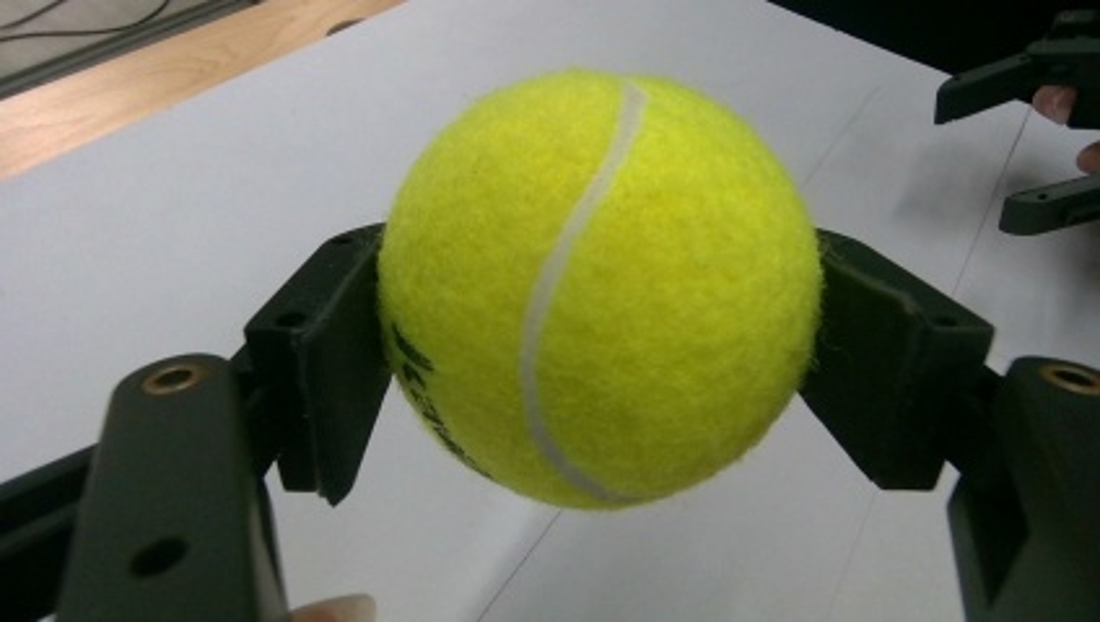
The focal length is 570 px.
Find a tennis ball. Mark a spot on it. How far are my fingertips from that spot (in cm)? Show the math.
Where the fingertips would meet: pixel (574, 286), depth ≈ 10.8 cm
Tennis ball: pixel (600, 268), depth ≈ 5.6 cm
Forward = object depth - fingertip depth = 5.6 - 10.8 = -5.2 cm
Right of the fingertips ≈ 0.0 cm
Down from the fingertips ≈ 0.0 cm
Straight-line distance = √(forward² + right² + down²) = √((-5.2)² + 0.0² + 0.0²) = 5.2 cm
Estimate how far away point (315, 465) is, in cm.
7.6
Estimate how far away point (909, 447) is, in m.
0.079
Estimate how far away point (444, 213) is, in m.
0.061
